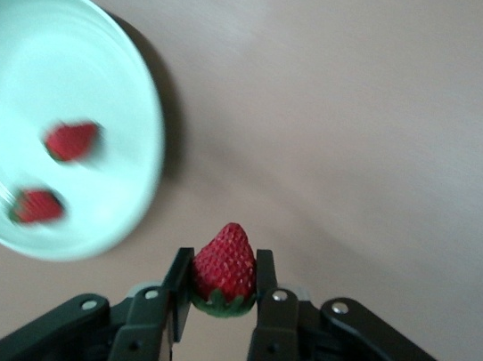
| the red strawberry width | 1.0 in |
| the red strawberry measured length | 1.5 in |
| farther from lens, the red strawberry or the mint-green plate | the mint-green plate |
